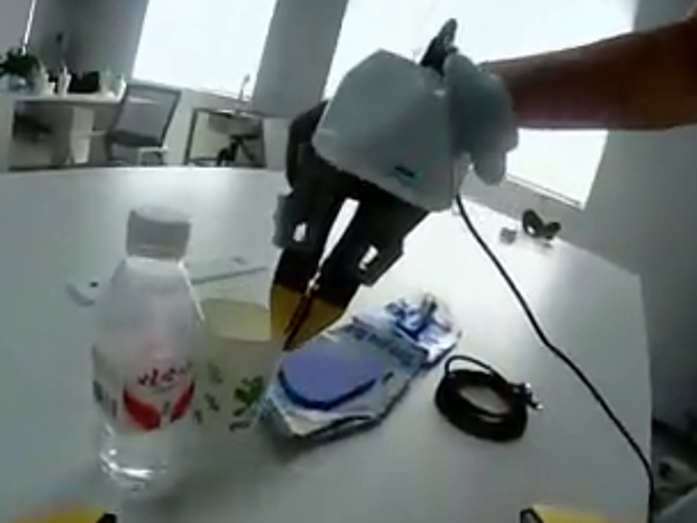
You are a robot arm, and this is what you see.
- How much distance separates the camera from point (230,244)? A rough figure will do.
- 0.8m
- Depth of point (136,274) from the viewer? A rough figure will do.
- 0.2m
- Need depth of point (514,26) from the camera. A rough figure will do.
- 2.4m
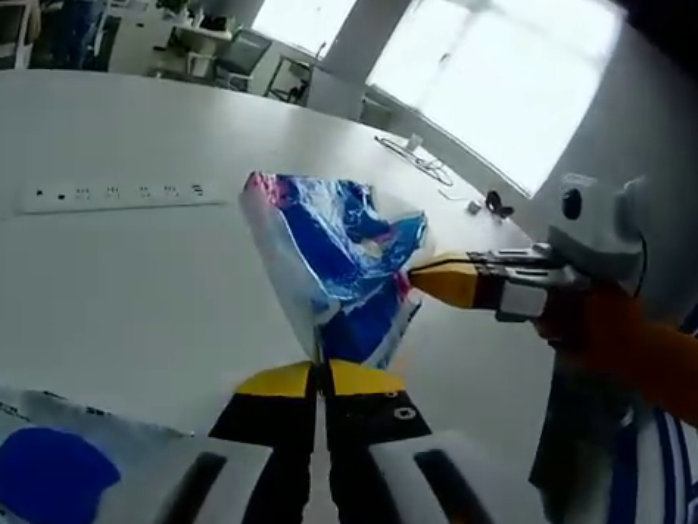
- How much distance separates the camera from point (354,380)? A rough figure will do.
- 0.1m
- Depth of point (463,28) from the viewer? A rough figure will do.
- 1.9m
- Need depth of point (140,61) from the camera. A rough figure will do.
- 2.0m
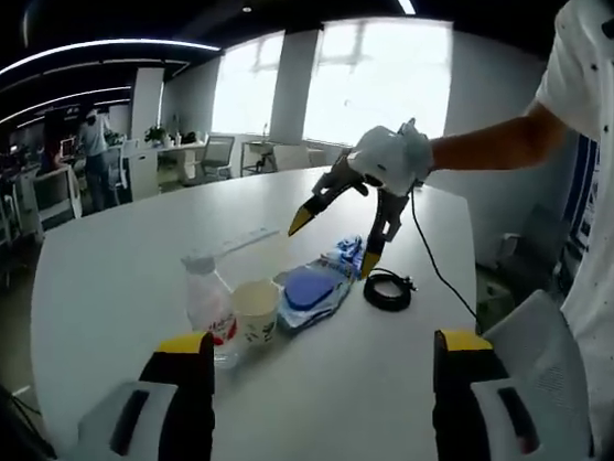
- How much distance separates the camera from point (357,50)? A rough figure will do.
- 2.2m
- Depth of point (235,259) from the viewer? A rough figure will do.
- 0.5m
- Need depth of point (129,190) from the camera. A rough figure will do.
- 2.3m
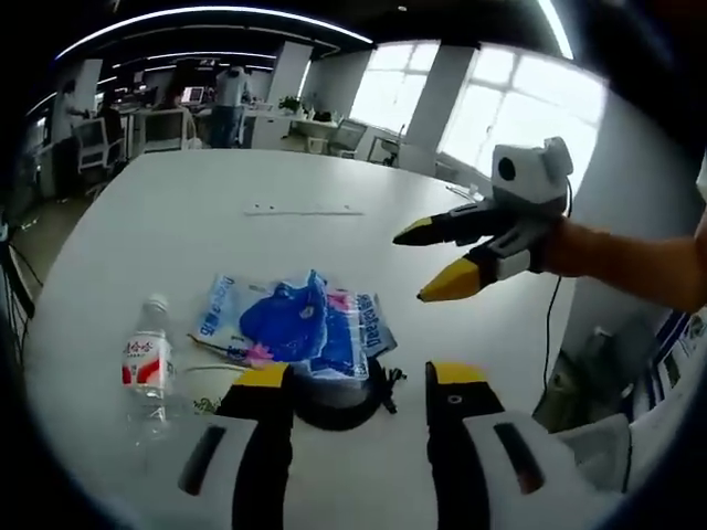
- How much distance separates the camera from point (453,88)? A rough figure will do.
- 2.2m
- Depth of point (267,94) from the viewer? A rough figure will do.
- 4.2m
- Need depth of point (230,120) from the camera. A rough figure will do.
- 2.0m
